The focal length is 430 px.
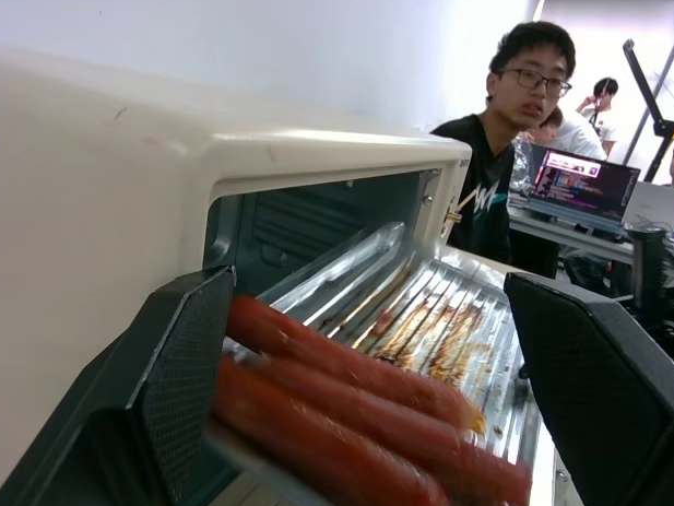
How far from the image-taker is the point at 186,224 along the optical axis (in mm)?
107

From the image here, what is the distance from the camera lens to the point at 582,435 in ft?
0.233

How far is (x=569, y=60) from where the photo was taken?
94.0 centimetres

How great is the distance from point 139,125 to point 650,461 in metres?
0.123

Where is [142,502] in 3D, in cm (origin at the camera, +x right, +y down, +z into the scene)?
(-2.9, 3.7, 6.4)

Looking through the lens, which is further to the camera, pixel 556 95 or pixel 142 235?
pixel 556 95

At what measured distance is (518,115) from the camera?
96.2 cm

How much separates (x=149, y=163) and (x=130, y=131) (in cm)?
1.1

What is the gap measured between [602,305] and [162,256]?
0.097 m

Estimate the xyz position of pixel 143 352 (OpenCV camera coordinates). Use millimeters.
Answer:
(-29, 15, 64)

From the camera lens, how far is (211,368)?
84 millimetres

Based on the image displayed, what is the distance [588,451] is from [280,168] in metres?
0.109

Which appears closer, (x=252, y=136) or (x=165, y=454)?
(x=165, y=454)

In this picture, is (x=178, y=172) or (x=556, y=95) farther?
(x=556, y=95)

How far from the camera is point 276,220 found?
39.4 cm

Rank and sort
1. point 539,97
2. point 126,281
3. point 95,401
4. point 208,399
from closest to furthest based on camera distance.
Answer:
point 95,401 < point 208,399 < point 126,281 < point 539,97

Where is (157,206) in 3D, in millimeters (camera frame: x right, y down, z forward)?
(-44, -12, 106)

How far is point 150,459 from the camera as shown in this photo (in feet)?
0.200

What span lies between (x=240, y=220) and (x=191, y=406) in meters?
0.329

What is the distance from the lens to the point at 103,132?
11.0 cm

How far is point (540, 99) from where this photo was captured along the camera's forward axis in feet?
3.116

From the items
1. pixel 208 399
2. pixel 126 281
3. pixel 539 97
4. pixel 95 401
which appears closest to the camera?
pixel 95 401

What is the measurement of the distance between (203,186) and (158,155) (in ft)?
0.042
